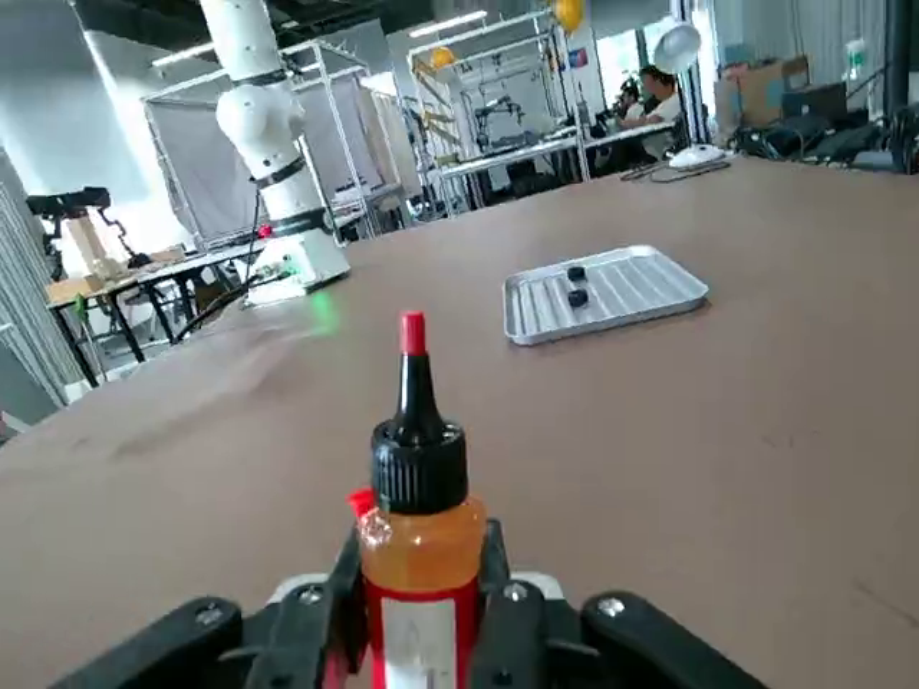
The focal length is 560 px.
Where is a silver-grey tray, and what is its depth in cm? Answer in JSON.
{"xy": [633, 286], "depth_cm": 61.3}
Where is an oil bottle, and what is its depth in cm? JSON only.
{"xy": [422, 530], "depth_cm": 11.5}
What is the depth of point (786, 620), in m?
0.208
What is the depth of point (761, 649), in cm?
20.0
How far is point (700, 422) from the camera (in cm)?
34.6
